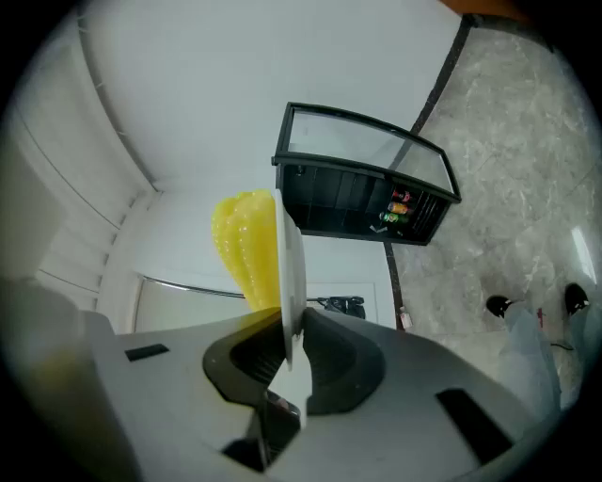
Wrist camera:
Checking: how far is the corn at x=245, y=249 from my camera right now? Round it.
Answer: 10 cm
Any idea how far the corn at x=245, y=249 is from point x=390, y=237? Round it.
Answer: 92 cm
Point x=175, y=228 nearer to the lens than point x=295, y=116? Yes or no?
Answer: No
How far into the scene is point x=390, y=237, counting from the camera? Round it.
Answer: 80 cm
In this image, is point x=362, y=177 over 200 cm away from the camera? Yes or no?
Answer: No
How far away does point x=394, y=309 sit from the point where this was shot? Round it.
Answer: 98 cm
